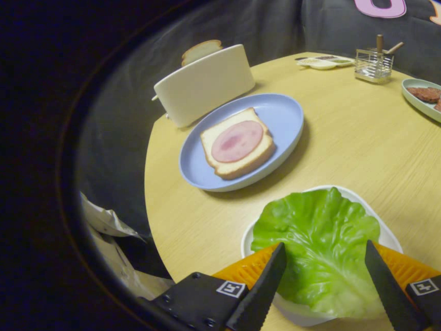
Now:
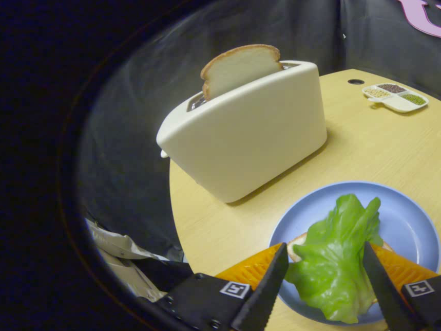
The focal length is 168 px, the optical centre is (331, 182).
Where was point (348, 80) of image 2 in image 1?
[295, 59]
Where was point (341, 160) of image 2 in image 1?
hidden
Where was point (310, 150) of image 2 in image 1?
[240, 94]
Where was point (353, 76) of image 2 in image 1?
[302, 55]
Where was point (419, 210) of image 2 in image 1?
[292, 105]
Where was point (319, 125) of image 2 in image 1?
[244, 77]
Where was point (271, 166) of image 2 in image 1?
[212, 102]
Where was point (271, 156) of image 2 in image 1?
[212, 95]
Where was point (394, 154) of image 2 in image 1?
[301, 91]
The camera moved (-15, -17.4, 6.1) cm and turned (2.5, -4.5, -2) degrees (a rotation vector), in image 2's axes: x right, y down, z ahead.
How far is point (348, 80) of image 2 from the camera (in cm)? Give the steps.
In image 1: (295, 59)
Lens distortion: too large to triangulate
Depth by eye ≈ 49.1 cm
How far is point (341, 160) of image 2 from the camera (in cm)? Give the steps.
In image 1: hidden, so can't triangulate
Depth by eye ≈ 28.7 cm
